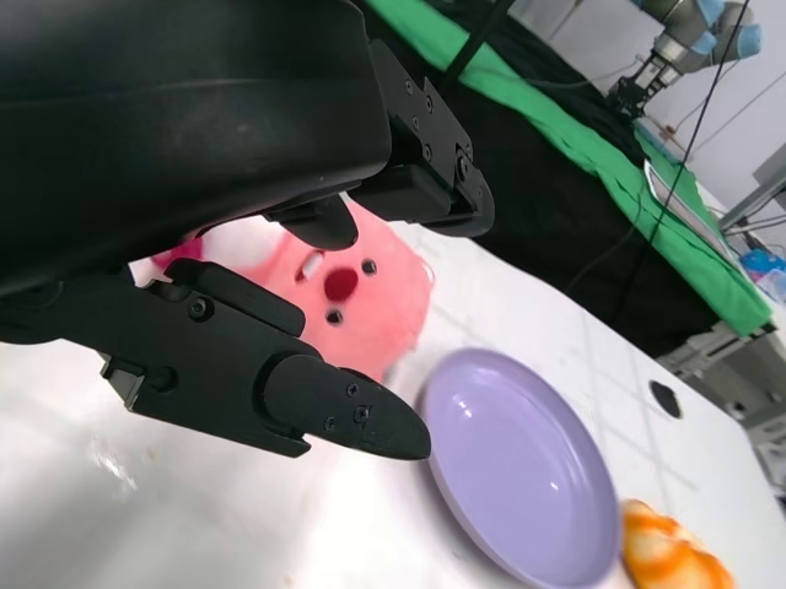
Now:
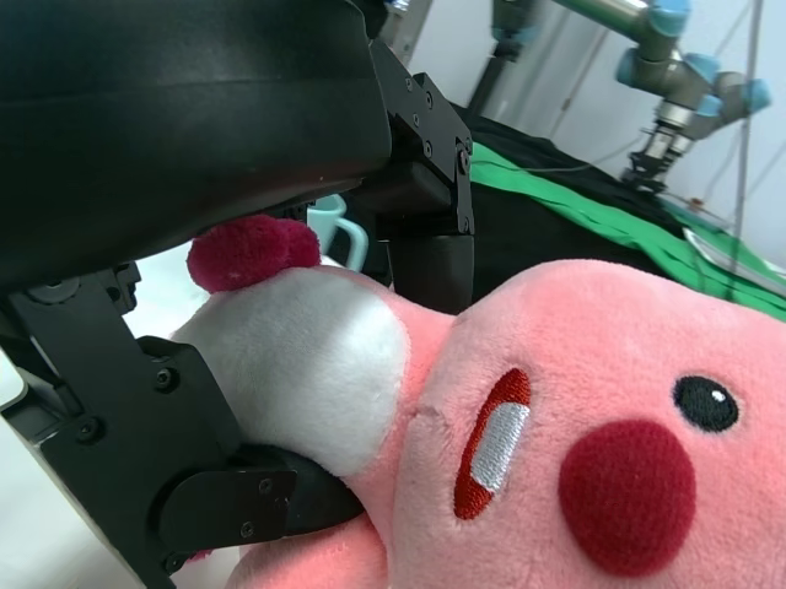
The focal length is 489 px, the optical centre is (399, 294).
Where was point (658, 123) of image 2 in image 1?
[653, 53]
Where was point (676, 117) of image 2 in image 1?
[670, 51]
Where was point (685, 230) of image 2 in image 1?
[646, 161]
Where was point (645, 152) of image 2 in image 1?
[634, 79]
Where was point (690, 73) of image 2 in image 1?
[695, 9]
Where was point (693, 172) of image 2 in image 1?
[675, 100]
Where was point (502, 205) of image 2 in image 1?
[496, 116]
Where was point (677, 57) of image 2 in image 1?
out of view
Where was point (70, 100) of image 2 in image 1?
on the gripper
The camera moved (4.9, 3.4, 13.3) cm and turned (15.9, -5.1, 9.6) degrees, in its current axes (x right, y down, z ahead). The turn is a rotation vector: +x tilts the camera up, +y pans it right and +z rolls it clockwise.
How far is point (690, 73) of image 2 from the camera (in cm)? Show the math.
Match in image 1: (695, 9)
Lens distortion: small
With the camera's turn undone = (695, 9) rotated by (-15.9, 5.1, -9.6) degrees = (677, 116)
Parallax in y = 116 - 73 = 43 px
Pixels from centre = 116 - 294 = -178 px
Depth = (focal length * move down - pixels from centre * move ahead) / parallax = (489 * 3.4 - (-178) * 13.3) / 43 = (1662.6 - (-2367.4)) / 43 = 4030 / 43 = 93.7 cm
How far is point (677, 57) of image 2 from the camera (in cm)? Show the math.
Match in image 1: out of view, so can't triangulate
Depth by eye ~ 93.9 cm
